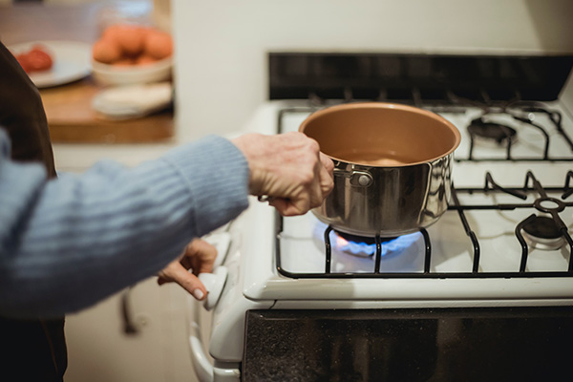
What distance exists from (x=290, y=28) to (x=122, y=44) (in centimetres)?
48

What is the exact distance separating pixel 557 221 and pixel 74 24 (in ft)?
4.85

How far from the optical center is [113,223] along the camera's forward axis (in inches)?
17.0

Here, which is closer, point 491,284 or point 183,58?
point 491,284

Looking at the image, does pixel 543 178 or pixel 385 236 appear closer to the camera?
pixel 385 236

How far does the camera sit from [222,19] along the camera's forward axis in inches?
42.3

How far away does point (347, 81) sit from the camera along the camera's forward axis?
112 cm

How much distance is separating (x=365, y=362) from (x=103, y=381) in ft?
3.23

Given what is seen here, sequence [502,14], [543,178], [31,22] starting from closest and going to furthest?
[543,178], [502,14], [31,22]

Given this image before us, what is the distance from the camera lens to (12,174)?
1.34 ft

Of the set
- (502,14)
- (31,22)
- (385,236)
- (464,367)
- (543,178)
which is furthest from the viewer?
(31,22)

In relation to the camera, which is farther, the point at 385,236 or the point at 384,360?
the point at 385,236

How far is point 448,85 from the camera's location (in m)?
1.12

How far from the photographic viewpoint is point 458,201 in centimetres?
80

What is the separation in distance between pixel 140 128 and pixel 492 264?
2.49 feet

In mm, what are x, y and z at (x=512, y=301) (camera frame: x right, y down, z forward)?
(265, 129, 671)

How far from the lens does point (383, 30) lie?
3.56 ft

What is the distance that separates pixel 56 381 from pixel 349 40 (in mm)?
768

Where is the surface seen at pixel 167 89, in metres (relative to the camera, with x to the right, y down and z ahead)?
(-0.26, -0.22, 1.26)

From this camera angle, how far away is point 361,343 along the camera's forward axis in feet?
2.02

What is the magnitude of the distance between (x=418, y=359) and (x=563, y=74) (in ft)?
2.48

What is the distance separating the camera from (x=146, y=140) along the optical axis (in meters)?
1.18

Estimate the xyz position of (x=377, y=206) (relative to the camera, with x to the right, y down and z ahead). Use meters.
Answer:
(0.10, 0.02, 0.65)
